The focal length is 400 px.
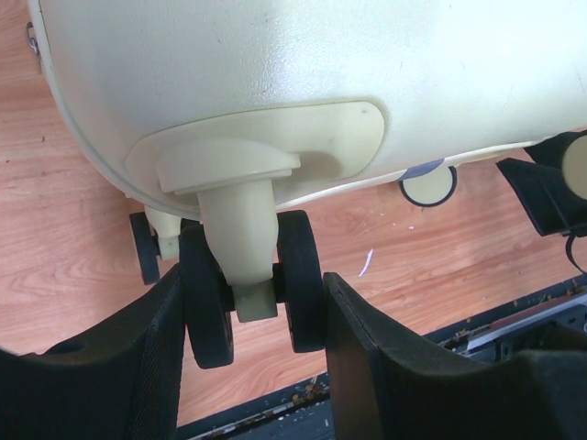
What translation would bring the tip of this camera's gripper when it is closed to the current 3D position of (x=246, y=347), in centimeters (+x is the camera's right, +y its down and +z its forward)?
(-3.7, 10.7, 24.0)

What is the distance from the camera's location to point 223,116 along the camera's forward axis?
0.344ft

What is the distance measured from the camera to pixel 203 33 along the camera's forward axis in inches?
3.76

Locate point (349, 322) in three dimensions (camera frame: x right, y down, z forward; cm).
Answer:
(1.3, 2.5, 9.7)

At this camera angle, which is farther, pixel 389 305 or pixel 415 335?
pixel 389 305

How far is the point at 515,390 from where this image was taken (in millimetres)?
41

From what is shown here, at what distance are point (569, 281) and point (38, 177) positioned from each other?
70.7 centimetres

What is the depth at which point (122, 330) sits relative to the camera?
84 mm

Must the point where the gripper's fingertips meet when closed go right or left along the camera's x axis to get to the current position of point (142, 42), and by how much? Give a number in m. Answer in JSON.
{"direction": "left", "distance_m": 0.026}

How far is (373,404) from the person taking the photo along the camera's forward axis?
0.074m

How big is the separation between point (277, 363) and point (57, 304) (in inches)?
8.51

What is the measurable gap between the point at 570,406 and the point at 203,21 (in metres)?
0.099

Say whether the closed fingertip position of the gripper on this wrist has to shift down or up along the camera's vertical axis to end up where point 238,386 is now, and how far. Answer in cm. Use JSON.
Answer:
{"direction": "down", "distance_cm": 14.6}

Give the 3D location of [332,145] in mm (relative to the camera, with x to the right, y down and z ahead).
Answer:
(11, -22, 120)

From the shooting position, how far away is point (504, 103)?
0.140m

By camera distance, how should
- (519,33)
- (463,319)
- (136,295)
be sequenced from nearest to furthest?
(519,33)
(136,295)
(463,319)

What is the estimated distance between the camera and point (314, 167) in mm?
127

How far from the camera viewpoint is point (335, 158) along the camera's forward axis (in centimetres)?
12.5

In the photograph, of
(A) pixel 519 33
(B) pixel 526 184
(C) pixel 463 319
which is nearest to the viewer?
(A) pixel 519 33

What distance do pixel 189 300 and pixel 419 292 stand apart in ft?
1.357

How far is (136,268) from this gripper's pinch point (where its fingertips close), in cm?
22.5

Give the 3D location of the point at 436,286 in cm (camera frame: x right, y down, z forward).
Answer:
(17.3, 8.2, 49.5)

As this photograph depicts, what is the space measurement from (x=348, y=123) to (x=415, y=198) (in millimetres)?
339

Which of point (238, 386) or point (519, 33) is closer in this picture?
point (519, 33)

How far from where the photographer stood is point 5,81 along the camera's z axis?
0.278 metres

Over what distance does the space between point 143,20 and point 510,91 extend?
11.8 cm

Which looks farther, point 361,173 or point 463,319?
point 463,319
